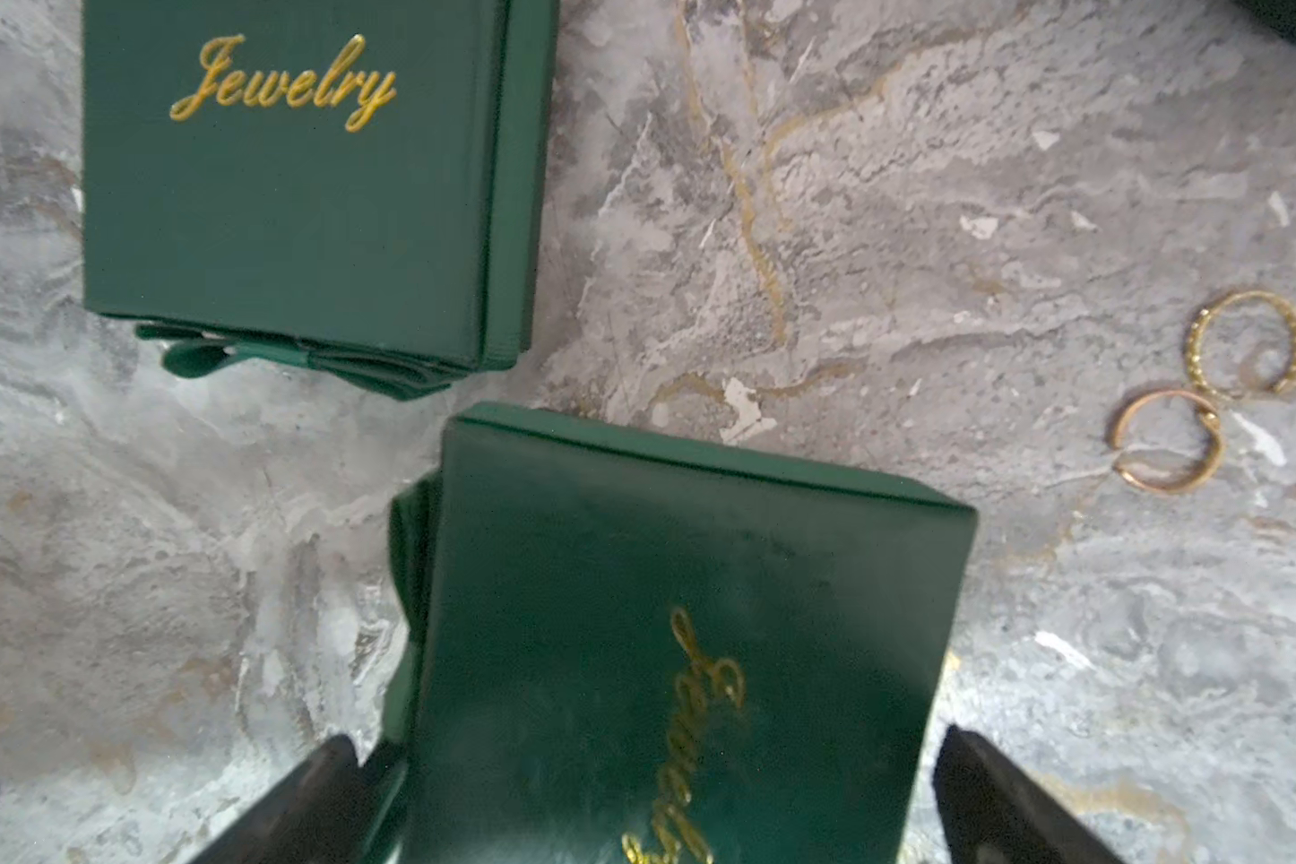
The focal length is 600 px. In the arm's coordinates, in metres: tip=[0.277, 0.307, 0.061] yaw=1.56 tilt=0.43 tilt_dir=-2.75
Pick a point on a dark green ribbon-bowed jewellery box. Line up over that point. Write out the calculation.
Dark green ribbon-bowed jewellery box: at (320, 47)
Spot straight below the gripper: (663, 769)
Error right in the picture ~ -0.064 m
Error up in the picture ~ 0.113 m
Picture right, in the arm's axes = (cos(yaw), sin(yaw)) = (cos(1.56), sin(1.56)) = (0.011, 1.000)
Picture up, in the arm's axes = (-sin(yaw), cos(yaw)) = (-1.000, 0.011)
Move = error right * picture right + error up * picture up = -0.064 * (0.011, 1.000) + 0.113 * (-1.000, 0.011) = (-0.114, -0.063) m
Target = tip + move = (0.277, 0.307) + (-0.114, -0.063) = (0.163, 0.244) m
Length of the move = sqrt((-0.114)**2 + (-0.063)**2) = 0.130 m
Already lined up (within 0.02 m)? 0.130 >= 0.02, so no
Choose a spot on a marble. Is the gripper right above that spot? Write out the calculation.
Marble: at (929, 136)
Spot straight below the gripper: (663, 769)
Error right in the picture ~ 0.048 m
Error up in the picture ~ 0.106 m
Picture right, in the arm's axes = (cos(yaw), sin(yaw)) = (cos(1.56), sin(1.56)) = (0.011, 1.000)
Picture up, in the arm's axes = (-sin(yaw), cos(yaw)) = (-1.000, 0.011)
Move = error right * picture right + error up * picture up = 0.048 * (0.011, 1.000) + 0.106 * (-1.000, 0.011) = (-0.105, 0.049) m
Target = tip + move = (0.277, 0.307) + (-0.105, 0.049) = (0.172, 0.356) m
Length of the move = sqrt((-0.105)**2 + 0.049**2) = 0.116 m
Lined up (within 0.02 m)? 0.116 >= 0.02, so no
